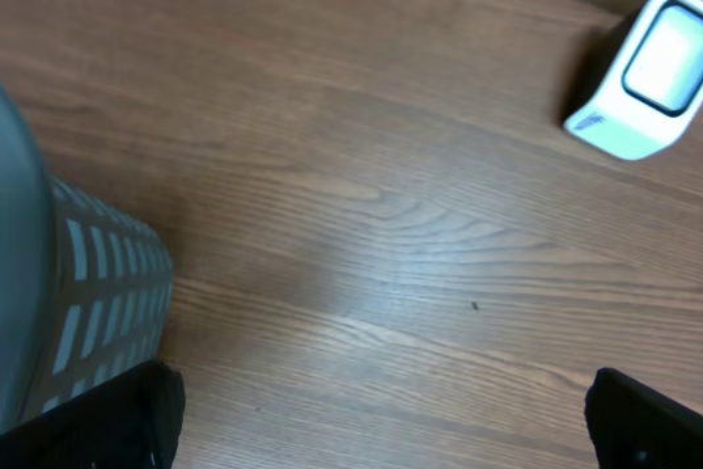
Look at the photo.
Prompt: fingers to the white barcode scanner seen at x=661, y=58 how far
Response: about 41.2 cm

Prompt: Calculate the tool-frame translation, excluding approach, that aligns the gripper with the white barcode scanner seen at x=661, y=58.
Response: right: 24.5 cm / up: 5.1 cm

